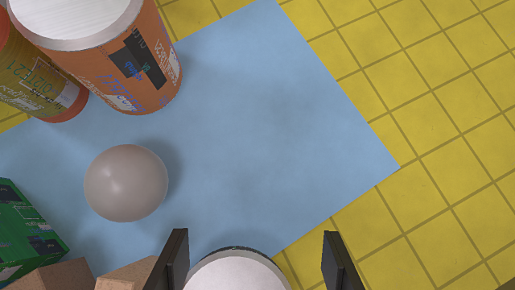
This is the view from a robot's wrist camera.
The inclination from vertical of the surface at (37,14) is 90°.
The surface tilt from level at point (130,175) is 23°.
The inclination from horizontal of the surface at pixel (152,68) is 90°.
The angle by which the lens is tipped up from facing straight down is 14°.
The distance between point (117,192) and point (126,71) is 77 mm.
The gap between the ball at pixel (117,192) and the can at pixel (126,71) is 32 mm.
